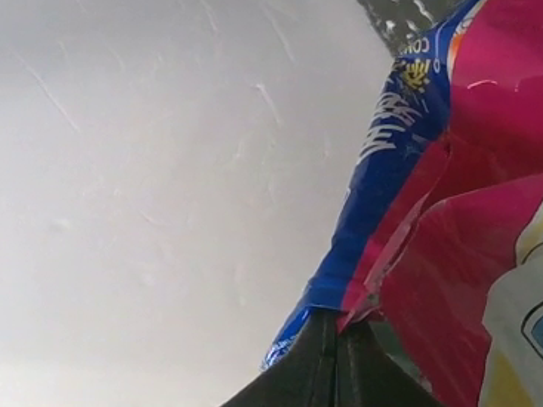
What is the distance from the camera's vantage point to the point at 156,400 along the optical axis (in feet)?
2.441

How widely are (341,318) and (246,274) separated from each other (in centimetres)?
62.6

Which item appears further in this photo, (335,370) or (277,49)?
(277,49)

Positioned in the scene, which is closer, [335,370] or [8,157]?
[335,370]

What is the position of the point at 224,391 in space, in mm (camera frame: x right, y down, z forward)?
(-62, 249, 767)

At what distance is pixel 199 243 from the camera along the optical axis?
724 mm

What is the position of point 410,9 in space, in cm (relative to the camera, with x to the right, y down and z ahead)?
(14.1, -19.5, 58.3)

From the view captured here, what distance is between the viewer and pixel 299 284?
2.529ft

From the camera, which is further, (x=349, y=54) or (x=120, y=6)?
(x=349, y=54)

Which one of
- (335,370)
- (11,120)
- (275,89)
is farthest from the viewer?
(275,89)

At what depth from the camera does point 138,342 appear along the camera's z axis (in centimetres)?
72.5

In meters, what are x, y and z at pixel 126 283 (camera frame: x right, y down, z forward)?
(-0.170, 0.096, 0.708)

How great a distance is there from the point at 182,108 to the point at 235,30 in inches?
4.28

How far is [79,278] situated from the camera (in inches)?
27.29

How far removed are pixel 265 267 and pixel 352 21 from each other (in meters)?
0.322

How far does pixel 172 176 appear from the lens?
700 millimetres

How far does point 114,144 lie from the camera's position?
2.220ft

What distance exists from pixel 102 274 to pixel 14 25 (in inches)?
10.93

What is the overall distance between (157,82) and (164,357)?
0.333 m

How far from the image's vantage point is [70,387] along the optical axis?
0.712m

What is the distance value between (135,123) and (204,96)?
84 millimetres

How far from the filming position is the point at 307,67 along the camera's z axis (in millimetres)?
717

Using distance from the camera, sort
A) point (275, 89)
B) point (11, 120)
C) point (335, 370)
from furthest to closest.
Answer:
point (275, 89) > point (11, 120) > point (335, 370)
